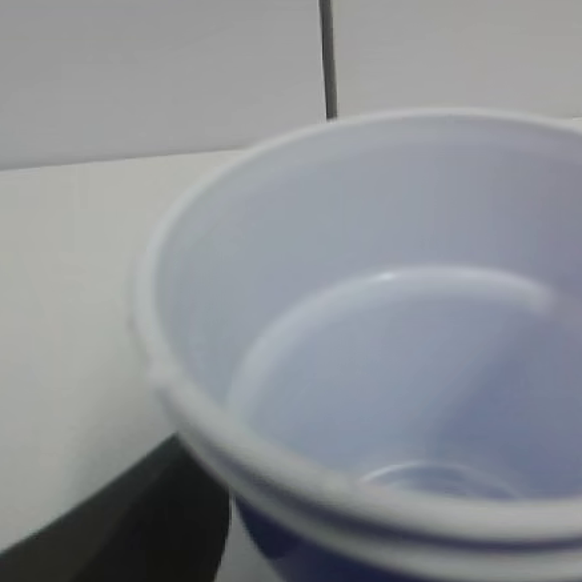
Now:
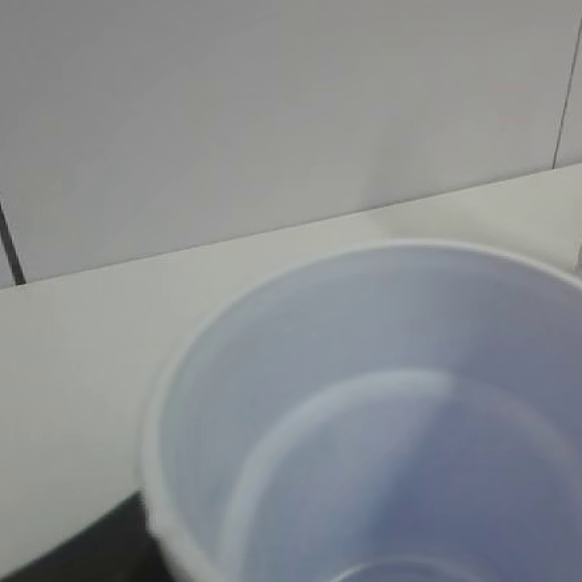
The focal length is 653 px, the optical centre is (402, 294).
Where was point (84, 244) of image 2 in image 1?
[415, 94]
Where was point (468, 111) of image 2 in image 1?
out of view
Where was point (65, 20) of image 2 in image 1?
out of view
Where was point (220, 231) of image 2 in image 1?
[578, 100]
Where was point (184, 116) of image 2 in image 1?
out of view
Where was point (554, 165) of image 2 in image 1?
out of view
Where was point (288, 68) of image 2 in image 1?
out of view
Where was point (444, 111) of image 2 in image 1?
out of view
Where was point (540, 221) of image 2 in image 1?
out of view
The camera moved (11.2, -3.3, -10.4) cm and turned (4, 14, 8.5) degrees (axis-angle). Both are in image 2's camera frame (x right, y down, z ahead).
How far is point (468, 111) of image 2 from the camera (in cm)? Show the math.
In image 1: out of view, so can't triangulate
Estimated depth ≈ 48.5 cm
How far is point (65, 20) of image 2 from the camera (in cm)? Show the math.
In image 1: out of view, so can't triangulate
Estimated depth ≈ 33.0 cm
